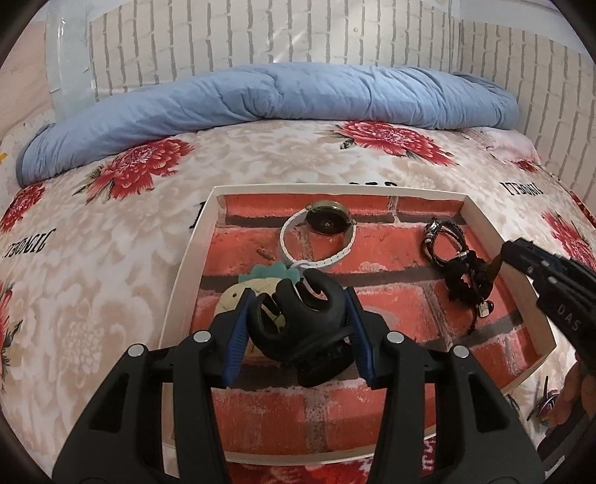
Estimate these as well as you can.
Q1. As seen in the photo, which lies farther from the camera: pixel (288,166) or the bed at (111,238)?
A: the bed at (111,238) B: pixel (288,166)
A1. B

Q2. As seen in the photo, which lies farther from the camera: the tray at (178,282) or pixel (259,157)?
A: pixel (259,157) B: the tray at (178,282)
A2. A

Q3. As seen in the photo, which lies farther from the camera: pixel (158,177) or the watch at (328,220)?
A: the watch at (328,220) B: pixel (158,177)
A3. B

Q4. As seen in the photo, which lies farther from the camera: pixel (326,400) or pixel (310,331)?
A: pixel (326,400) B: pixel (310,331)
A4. A

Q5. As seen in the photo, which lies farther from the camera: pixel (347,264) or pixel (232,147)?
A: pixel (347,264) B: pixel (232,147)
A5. B

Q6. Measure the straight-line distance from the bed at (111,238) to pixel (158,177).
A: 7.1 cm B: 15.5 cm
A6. B

